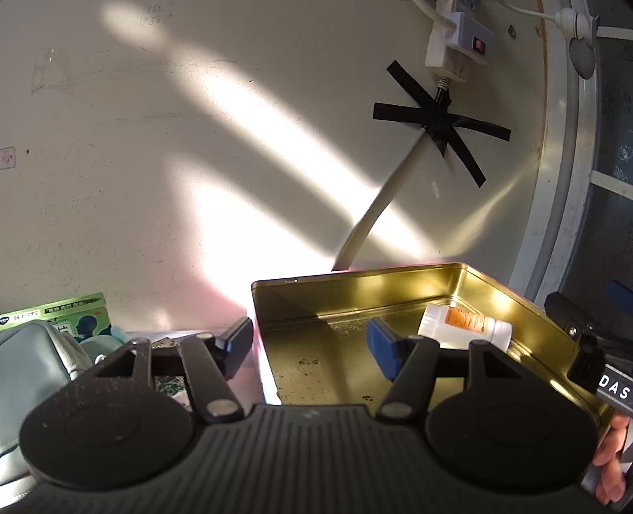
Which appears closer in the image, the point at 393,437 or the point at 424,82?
the point at 393,437

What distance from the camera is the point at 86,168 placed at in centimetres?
22.0

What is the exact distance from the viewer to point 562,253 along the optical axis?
1.211ft

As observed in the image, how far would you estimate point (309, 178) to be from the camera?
0.945 ft

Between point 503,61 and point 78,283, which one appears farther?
point 503,61

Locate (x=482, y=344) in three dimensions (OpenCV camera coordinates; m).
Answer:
(0.061, 0.032, 0.088)

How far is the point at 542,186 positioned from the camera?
36.8cm

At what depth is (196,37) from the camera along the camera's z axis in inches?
7.95

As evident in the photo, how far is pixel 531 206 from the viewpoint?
39.6cm

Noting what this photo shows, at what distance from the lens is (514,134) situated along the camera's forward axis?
33.3 centimetres

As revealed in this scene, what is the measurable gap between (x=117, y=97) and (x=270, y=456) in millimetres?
296

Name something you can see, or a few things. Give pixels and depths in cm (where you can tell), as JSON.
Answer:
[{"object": "smooth white plastic bottle", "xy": [465, 326]}, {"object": "wall", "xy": [237, 166], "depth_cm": 26.5}]

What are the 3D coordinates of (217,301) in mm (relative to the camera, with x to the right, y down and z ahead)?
(-101, 52, 315)

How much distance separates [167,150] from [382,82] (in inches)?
8.86

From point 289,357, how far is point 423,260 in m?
0.22

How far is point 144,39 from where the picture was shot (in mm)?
187

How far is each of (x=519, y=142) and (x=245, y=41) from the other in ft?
1.31

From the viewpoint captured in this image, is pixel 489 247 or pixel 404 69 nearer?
pixel 404 69
